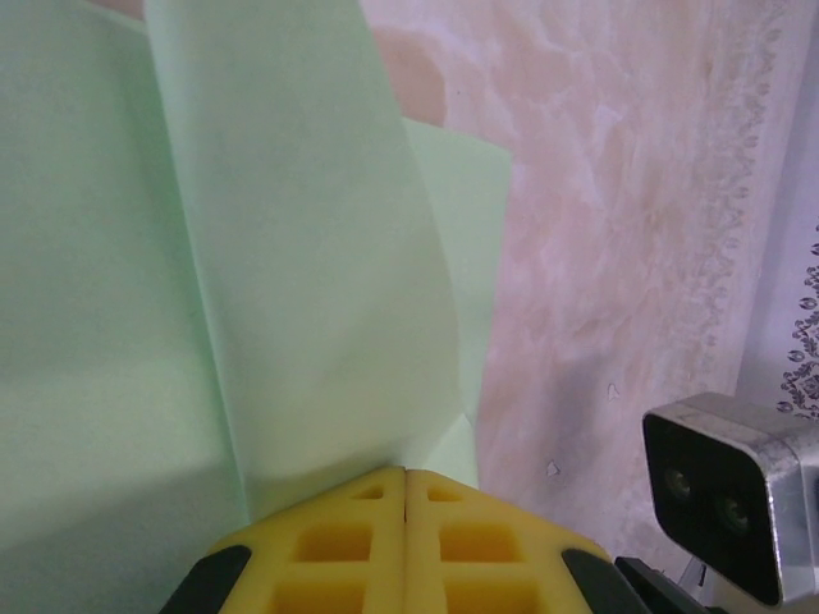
Q1. What is the Euclidean distance from the gripper fingertips to the green paper located at (294, 256)?
A1. ~2.0 inches

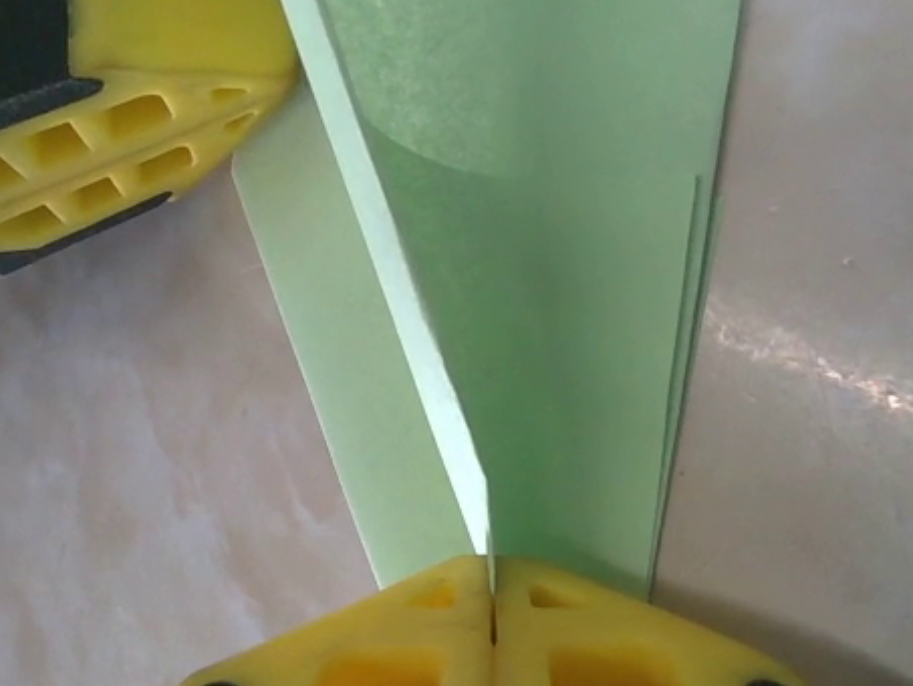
Q2. What is the Euclidean distance from the gripper fingertips to the paper located at (545, 210)?
A2. ~1.9 inches

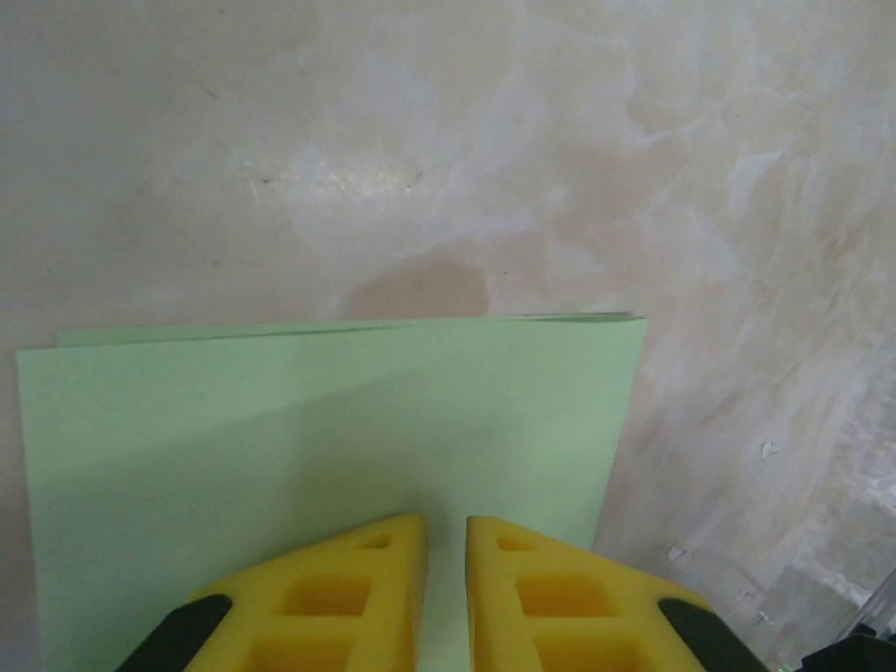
Q3. What is the Euclidean distance from the gripper fingertips to the sheet located at (324, 422)?
A3. ~1.4 inches

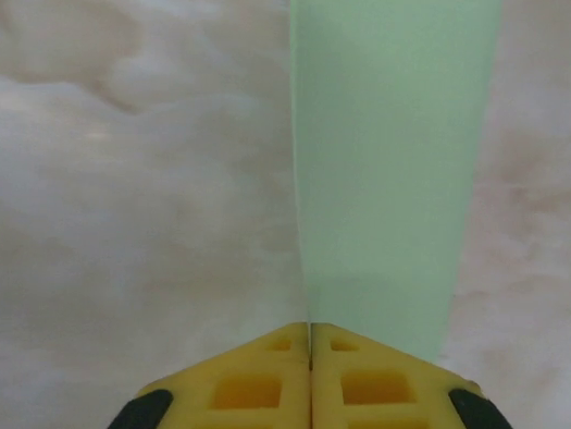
Q4. What is the Euclidean distance from the gripper fingertips to the thin light-green folded paper located at (388, 134)?
A4. ~2.9 inches

